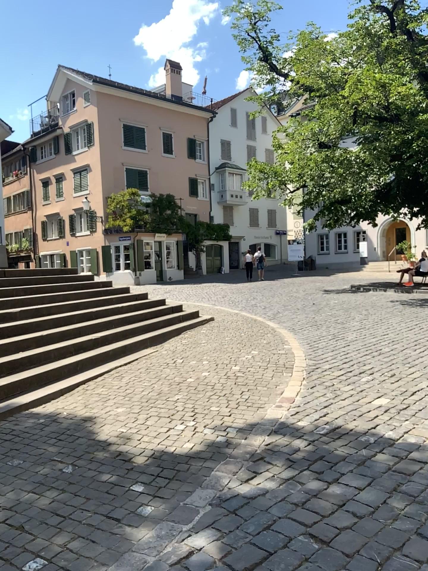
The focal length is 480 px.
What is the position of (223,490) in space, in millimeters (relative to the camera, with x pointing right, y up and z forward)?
(52, -1326, 3059)

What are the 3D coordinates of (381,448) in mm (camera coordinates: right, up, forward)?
(1238, -1224, 3551)

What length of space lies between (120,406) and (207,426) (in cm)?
100

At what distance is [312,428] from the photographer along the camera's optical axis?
4.05 meters

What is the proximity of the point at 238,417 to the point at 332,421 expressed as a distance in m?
0.84

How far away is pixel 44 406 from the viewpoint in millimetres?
4684

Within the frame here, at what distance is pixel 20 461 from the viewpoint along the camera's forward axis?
11.5 feet

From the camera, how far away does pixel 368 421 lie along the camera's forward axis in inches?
163

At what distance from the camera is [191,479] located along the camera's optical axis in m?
3.22

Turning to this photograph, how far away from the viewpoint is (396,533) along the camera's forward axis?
2521mm

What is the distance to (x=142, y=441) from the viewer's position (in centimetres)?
387

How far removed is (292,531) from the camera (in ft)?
8.46

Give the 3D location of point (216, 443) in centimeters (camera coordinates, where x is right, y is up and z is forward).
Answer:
(1, -128, 381)

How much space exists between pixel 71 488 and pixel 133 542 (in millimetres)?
758

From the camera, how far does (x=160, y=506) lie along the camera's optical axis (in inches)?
114
